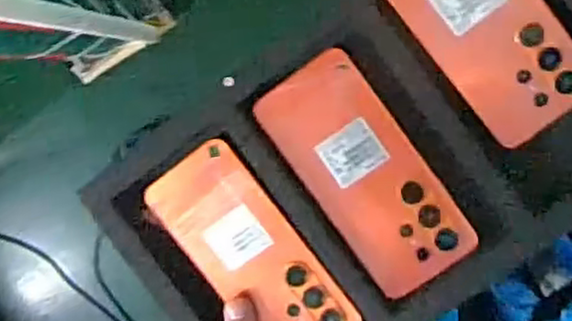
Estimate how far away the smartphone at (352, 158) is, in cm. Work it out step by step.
Opposite edges: (292, 73), (438, 274)
Real span across the view ≈ 17.1 cm
Apparent span = √((438 − 292)² + (274 − 73)²) = 248 px
Focal length ≈ 720 px
Depth = focal length × real span ÷ apparent span = 720 × 17.1 ÷ 248 = 49.6 cm
